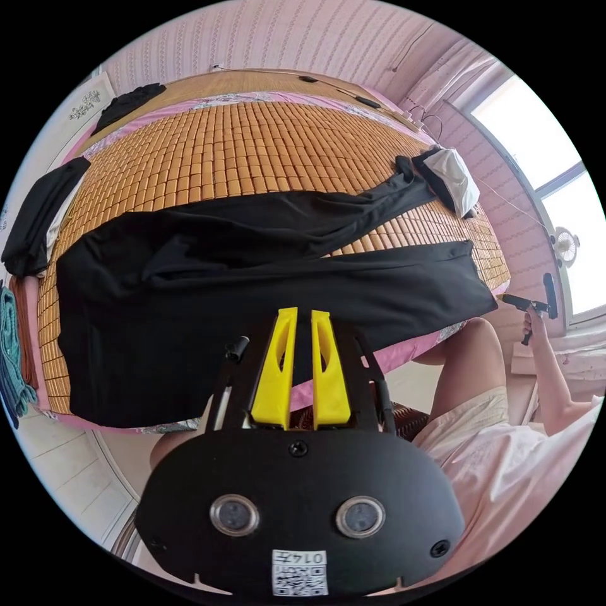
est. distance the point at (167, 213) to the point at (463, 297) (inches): 30.6
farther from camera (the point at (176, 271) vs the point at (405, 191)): point at (405, 191)
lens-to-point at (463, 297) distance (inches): 16.4
